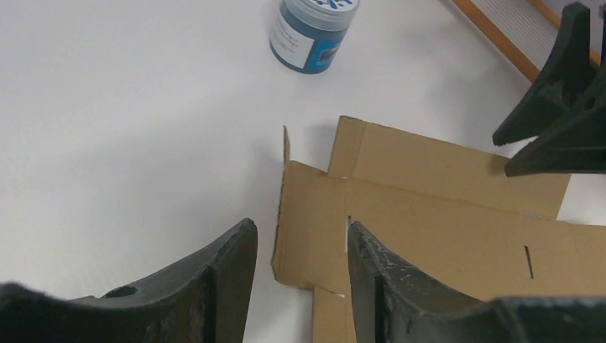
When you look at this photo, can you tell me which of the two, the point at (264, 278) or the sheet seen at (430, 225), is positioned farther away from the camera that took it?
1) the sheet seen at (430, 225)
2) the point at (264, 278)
1) the sheet seen at (430, 225)
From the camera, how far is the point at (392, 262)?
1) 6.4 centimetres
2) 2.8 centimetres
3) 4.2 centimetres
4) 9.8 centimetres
4) 9.8 centimetres
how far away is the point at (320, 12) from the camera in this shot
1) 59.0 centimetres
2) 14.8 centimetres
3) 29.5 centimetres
3) 29.5 centimetres
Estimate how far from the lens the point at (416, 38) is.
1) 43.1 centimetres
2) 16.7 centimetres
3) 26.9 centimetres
1) 43.1 centimetres
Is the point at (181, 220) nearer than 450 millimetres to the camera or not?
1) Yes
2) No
1) Yes
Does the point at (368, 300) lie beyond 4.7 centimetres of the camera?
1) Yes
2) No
1) Yes
